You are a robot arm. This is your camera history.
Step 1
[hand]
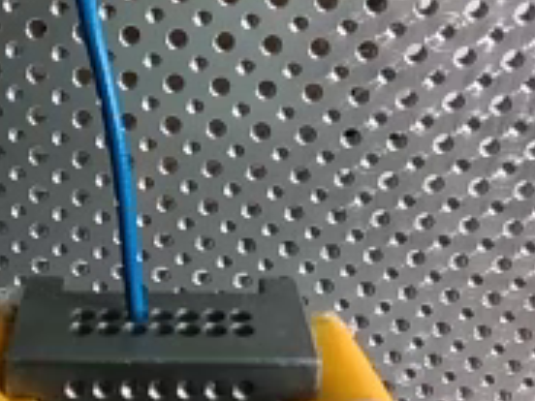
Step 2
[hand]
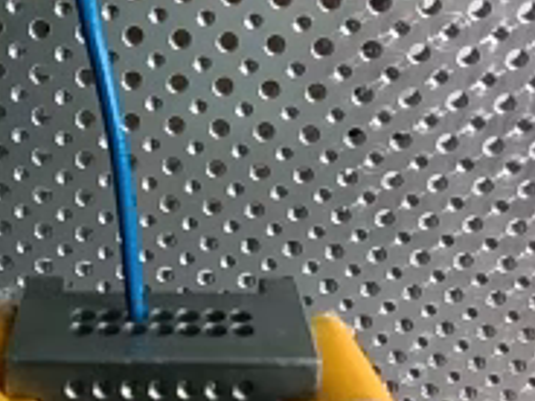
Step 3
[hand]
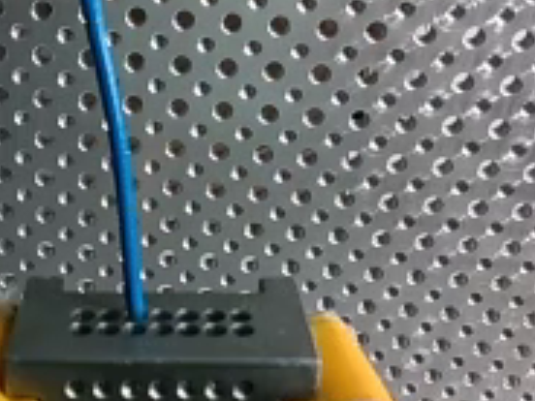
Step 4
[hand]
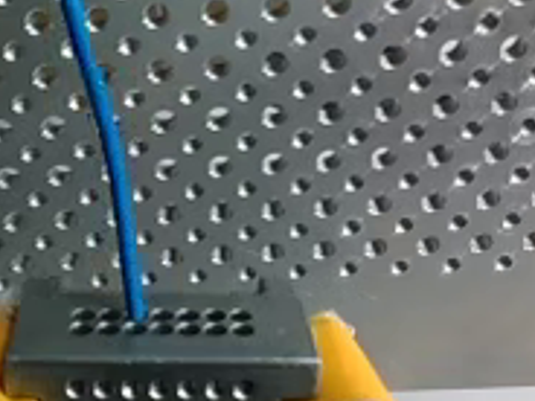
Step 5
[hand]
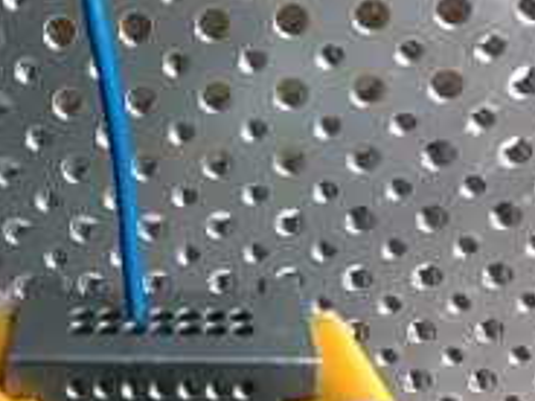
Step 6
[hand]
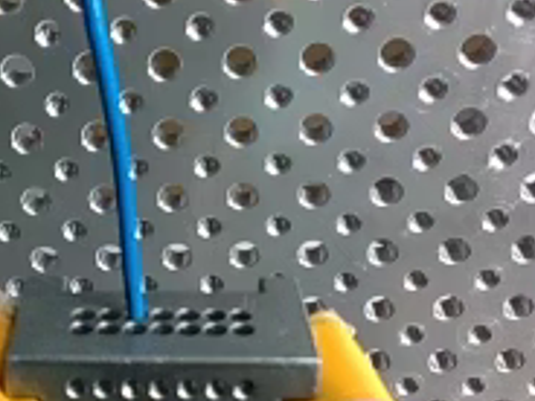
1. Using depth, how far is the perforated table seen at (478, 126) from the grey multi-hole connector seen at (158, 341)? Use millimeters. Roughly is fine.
146 millimetres
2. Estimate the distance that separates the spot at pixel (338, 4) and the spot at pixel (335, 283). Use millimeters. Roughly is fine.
85 millimetres
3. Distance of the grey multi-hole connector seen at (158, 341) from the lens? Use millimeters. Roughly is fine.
126 millimetres
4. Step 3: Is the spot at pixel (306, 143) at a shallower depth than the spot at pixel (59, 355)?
Nope
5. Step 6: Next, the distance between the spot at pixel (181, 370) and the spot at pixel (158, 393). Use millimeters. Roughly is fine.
6 millimetres
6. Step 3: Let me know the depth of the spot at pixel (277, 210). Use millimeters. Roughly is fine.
417 millimetres
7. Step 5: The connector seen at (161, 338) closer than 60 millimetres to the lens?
Nope
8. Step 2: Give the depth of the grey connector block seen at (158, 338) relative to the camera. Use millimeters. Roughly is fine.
128 millimetres
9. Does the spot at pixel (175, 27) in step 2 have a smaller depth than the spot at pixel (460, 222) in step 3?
Yep
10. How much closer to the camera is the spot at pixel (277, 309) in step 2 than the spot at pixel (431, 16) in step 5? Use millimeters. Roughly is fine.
93 millimetres
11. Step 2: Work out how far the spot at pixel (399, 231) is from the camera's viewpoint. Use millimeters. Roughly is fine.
421 millimetres
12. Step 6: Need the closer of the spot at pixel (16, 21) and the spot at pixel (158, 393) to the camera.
The spot at pixel (158, 393)
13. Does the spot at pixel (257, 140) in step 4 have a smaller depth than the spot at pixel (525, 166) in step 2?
Yep
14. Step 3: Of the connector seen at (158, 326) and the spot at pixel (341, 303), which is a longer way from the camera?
The spot at pixel (341, 303)
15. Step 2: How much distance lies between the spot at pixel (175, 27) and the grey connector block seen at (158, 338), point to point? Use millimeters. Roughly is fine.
258 millimetres
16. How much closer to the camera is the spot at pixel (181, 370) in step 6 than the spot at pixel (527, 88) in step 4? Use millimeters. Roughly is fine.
198 millimetres
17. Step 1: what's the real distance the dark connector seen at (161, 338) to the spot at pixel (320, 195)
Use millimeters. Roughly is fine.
289 millimetres
